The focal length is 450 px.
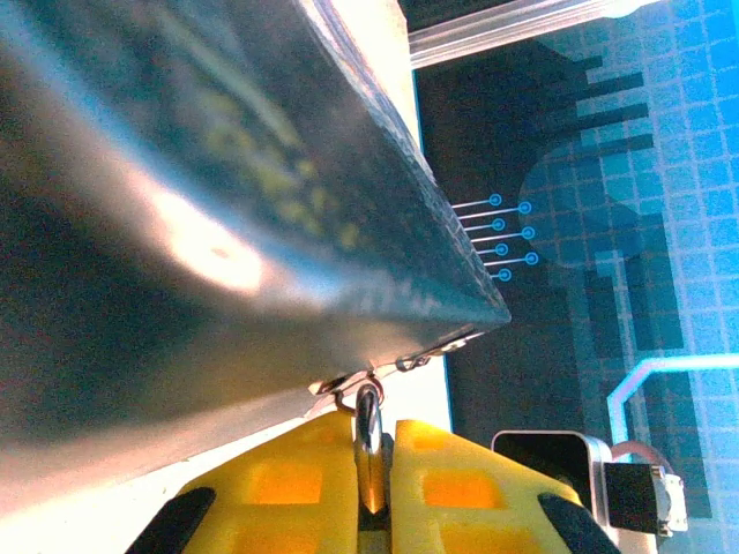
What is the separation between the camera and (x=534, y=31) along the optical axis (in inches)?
25.18

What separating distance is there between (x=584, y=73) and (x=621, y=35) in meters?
0.07

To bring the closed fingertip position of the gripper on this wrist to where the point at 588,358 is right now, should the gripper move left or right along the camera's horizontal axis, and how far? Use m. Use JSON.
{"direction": "right", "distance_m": 0.290}

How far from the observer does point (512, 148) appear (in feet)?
2.14

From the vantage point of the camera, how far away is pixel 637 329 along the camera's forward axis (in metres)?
0.58

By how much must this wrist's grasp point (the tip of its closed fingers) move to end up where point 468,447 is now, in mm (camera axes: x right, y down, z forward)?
(15, -5, -18)

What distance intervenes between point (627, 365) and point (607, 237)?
17.0 cm

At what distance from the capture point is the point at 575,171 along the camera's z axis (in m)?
0.62

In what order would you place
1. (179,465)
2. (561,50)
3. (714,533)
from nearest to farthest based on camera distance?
(179,465), (714,533), (561,50)

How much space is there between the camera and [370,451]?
0.07 meters

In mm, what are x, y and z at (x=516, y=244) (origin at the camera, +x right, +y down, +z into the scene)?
(210, -46, 639)

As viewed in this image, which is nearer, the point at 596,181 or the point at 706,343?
the point at 706,343

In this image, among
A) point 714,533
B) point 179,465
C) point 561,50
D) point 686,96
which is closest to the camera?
point 179,465

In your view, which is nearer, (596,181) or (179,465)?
(179,465)

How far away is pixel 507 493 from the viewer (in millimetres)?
62

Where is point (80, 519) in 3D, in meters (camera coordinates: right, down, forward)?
(-0.079, 0.067, 0.122)

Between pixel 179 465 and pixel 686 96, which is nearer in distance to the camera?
pixel 179 465

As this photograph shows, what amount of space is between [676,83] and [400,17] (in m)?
0.38

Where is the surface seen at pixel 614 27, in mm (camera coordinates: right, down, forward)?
(340, -346, 616)

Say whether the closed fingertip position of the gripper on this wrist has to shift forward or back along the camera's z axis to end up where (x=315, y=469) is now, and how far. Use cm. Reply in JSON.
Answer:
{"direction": "back", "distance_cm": 2.3}

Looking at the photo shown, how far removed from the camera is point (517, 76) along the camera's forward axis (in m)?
0.66

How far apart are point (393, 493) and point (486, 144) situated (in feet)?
2.18

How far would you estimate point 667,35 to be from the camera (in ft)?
1.95

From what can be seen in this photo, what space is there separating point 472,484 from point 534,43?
28.65 inches

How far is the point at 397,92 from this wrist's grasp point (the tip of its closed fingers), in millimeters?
518

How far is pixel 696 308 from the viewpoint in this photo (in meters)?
0.56

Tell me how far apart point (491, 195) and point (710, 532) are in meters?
0.50
